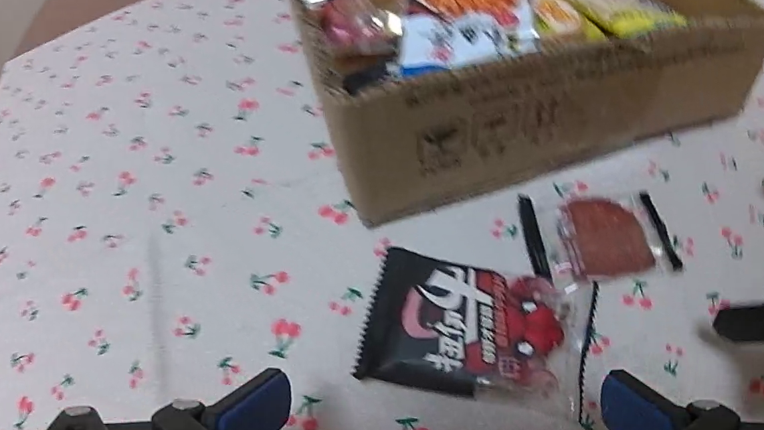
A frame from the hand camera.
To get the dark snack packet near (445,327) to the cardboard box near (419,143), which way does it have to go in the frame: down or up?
Up.
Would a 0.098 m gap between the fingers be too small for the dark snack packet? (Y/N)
N.
